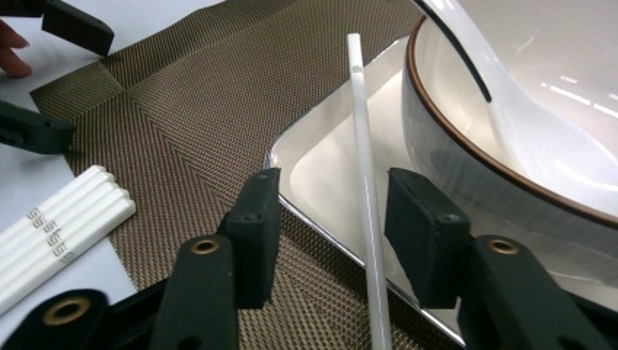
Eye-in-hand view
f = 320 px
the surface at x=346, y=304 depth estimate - 12.1 cm
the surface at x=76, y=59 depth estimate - 23.6 cm
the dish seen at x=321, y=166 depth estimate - 15.6 cm
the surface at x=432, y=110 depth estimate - 8.3 cm
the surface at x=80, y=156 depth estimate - 17.6 cm
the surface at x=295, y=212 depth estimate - 12.4 cm
